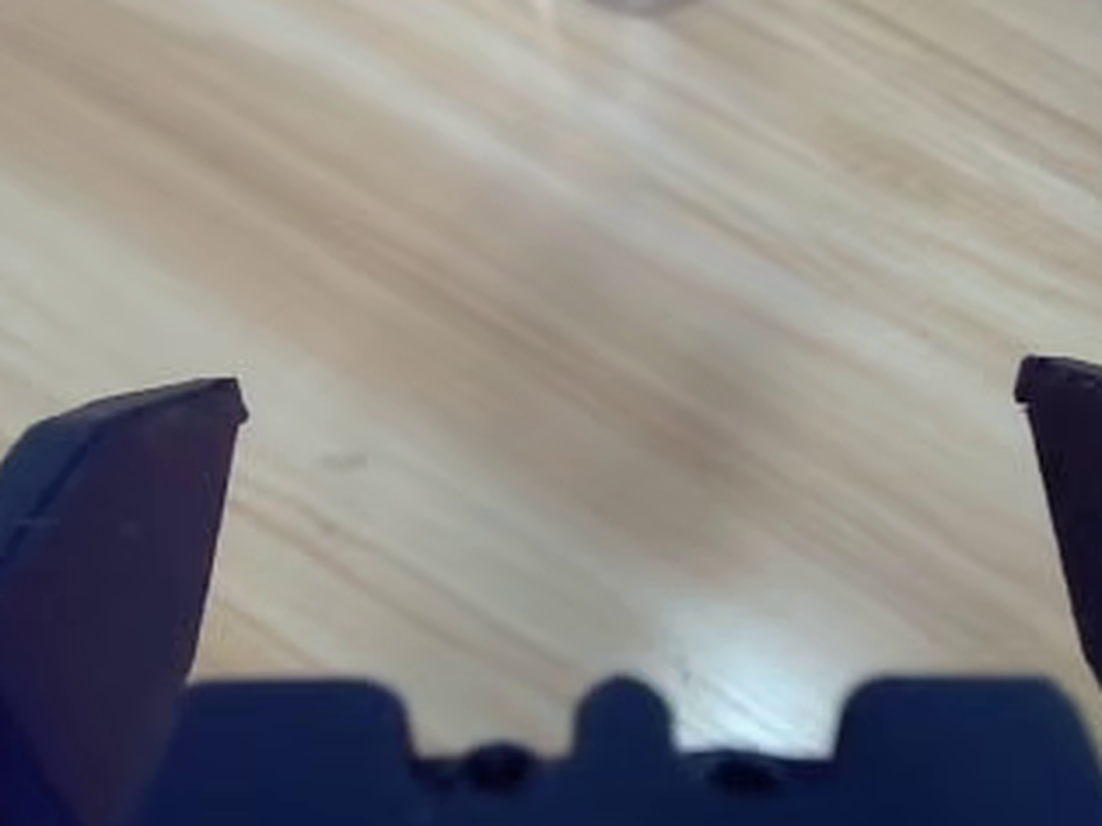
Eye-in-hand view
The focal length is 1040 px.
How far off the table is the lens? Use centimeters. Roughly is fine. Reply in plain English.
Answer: The camera is at 31 centimeters.
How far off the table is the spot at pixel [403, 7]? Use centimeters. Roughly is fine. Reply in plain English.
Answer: It's 0 centimeters up.
